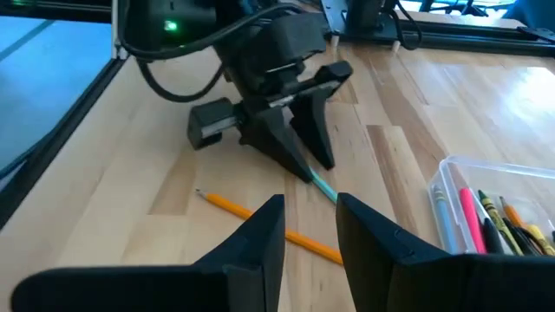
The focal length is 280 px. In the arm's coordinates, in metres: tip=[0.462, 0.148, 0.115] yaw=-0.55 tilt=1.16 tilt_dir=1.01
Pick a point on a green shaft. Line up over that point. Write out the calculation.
Green shaft: at (323, 184)
Going straight down, the gripper lands at: (288, 311)
Offset right in the picture ≈ 0.034 m
Offset up in the picture ≈ 0.110 m
Picture right, in the arm's axes = (cos(yaw), sin(yaw)) = (cos(-0.55), sin(-0.55)) = (0.853, -0.523)
Picture up, in the arm's axes = (-sin(yaw), cos(yaw)) = (0.523, 0.853)
Move = offset right × picture right + offset up × picture up = 0.034 × (0.853, -0.523) + 0.110 × (0.523, 0.853) = (0.087, 0.076) m
Goal = tip + move = (0.462, 0.148) + (0.087, 0.076) = (0.549, 0.224) m
Length of the move = √(0.087² + 0.076²) = 0.116 m
Lined up to begin with (within 0.02 m)? 0.116 ≥ 0.02, so no
